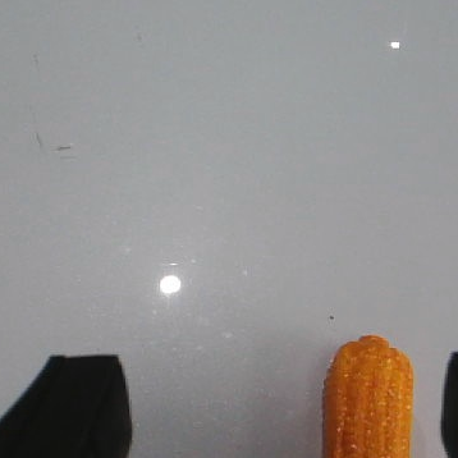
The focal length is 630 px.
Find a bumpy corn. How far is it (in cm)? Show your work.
Position in the image: (370, 379)
Endpoints: (324, 443), (409, 445)
Apparent size = sqrt((409 - 324)^2 + (445 - 443)^2) = 85 px
Real size ≈ 4.1 cm
Depth = focal length * real size / apparent size = 630 * 4.1 / 85 = 30.4 cm
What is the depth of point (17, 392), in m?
0.357
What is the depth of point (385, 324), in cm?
38.7
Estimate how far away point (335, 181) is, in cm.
45.4
